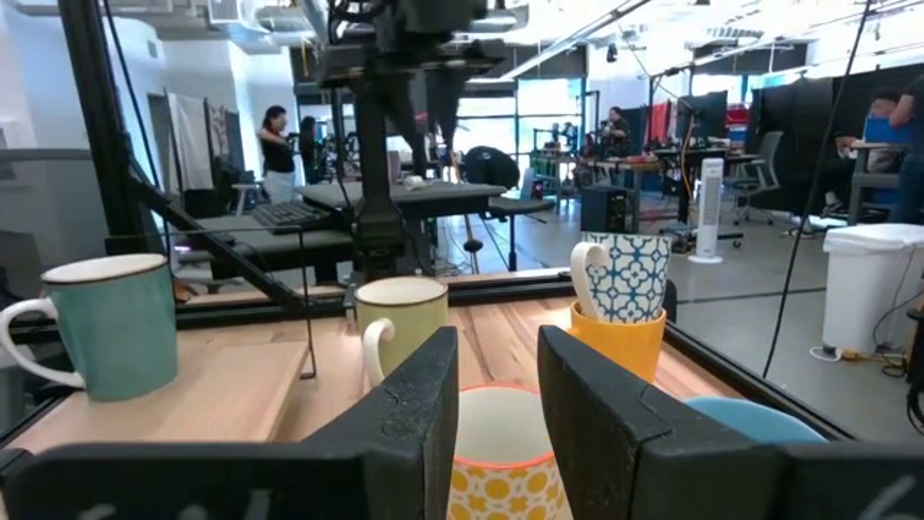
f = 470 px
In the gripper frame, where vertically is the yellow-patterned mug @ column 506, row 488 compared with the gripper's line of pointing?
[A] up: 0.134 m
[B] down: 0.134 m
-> [B] down: 0.134 m
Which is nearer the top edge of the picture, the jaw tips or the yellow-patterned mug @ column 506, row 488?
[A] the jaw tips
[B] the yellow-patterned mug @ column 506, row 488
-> [A] the jaw tips
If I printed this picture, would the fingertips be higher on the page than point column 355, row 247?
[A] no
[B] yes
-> [A] no
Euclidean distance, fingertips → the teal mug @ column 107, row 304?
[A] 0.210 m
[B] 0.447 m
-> [B] 0.447 m
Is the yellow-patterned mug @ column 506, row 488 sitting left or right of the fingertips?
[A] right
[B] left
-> [A] right
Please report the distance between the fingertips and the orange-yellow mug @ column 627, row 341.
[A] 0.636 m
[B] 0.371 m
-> [B] 0.371 m
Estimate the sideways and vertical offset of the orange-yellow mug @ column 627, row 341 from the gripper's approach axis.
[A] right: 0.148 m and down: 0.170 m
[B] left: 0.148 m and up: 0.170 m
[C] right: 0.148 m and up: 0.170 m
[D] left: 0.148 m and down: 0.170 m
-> [A] right: 0.148 m and down: 0.170 m
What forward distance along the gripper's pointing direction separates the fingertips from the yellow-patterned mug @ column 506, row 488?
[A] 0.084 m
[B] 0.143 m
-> [A] 0.084 m
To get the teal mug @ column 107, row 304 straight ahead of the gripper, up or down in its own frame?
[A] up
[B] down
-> [B] down
